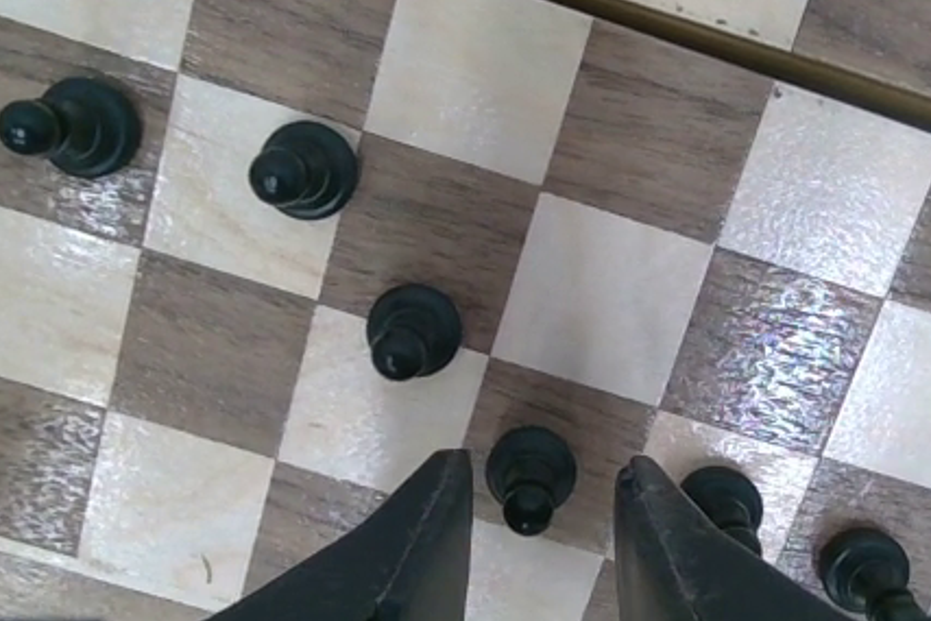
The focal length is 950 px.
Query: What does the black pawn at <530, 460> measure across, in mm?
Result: Roughly 16 millimeters.
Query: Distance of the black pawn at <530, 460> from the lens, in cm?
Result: The black pawn at <530, 460> sits about 16.0 centimeters away.
